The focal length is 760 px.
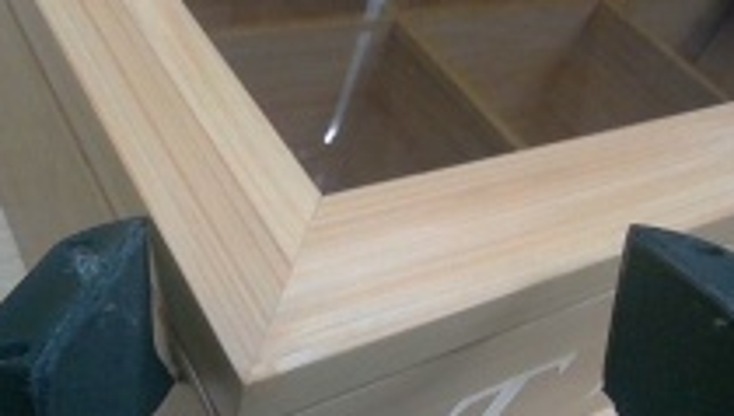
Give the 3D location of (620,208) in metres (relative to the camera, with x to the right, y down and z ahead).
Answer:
(0.037, 0.000, 0.114)

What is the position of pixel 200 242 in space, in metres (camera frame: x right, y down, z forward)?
(-0.020, 0.004, 0.089)

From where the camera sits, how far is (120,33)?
115 millimetres

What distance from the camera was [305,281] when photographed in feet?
0.291

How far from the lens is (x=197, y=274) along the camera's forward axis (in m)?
0.085

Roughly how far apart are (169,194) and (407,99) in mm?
91

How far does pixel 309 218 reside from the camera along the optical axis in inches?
3.76

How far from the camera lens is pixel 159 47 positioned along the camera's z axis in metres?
0.115

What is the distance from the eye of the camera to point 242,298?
0.085 meters

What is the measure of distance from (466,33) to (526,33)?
0.023 m

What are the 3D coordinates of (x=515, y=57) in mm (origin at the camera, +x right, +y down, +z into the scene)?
(39, -39, 206)

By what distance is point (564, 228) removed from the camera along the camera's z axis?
4.17 inches

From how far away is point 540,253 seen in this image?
10.1 cm

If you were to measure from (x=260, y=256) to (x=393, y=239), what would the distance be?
0.018m

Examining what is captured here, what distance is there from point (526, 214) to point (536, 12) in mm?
108

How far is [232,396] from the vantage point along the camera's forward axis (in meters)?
0.080
